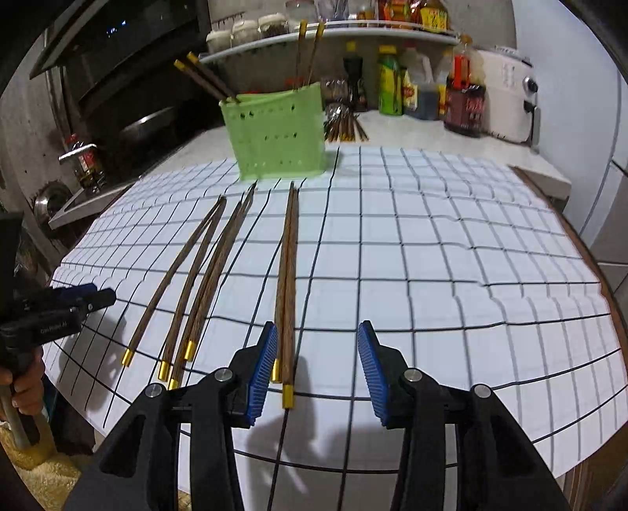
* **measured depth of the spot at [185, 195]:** 0.350 m.
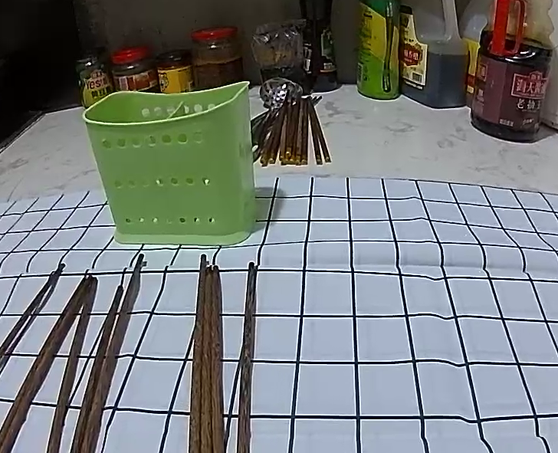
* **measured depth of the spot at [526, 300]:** 0.352 m.
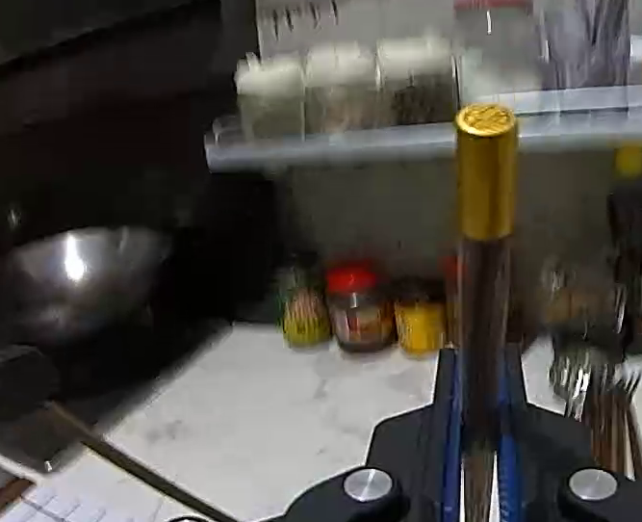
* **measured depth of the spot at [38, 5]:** 0.878 m.
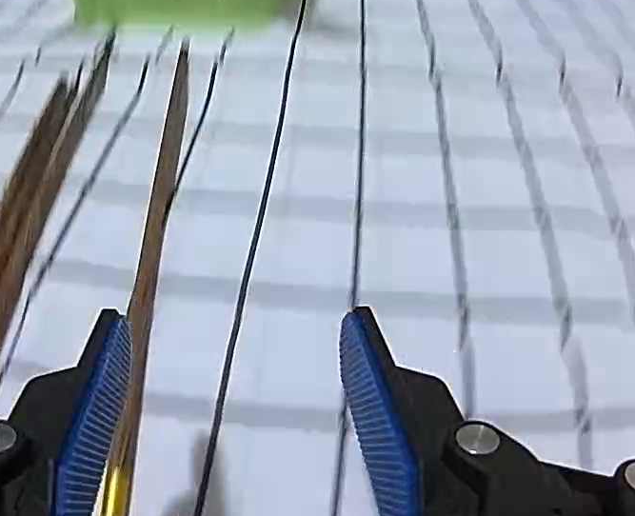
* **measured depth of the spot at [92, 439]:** 0.086 m.
